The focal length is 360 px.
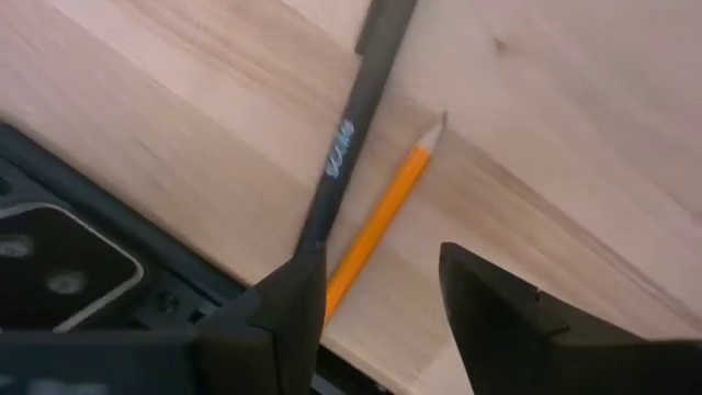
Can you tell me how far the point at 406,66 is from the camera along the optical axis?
0.114 m

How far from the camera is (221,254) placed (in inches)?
5.20

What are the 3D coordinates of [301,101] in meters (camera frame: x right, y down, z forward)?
(-0.016, -0.032, 0.119)

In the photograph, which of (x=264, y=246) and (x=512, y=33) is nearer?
(x=512, y=33)

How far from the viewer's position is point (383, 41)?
11.3 cm

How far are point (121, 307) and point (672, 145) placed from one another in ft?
0.594

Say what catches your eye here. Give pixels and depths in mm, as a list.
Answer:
- orange pencil (377,224): 121 mm
- black pen (346,143): 115 mm

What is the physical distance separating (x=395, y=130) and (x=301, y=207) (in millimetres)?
42

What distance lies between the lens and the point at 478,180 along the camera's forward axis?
12.0cm

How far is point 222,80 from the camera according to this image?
119 mm

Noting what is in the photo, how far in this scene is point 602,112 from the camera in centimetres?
11.2

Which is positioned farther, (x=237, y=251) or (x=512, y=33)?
(x=237, y=251)

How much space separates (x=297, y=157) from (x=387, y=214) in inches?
1.43

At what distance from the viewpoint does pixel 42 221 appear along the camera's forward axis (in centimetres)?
11.1

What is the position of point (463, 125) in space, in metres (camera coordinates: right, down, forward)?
(0.037, -0.023, 0.116)

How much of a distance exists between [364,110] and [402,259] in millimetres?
53

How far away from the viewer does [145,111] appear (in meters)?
0.123
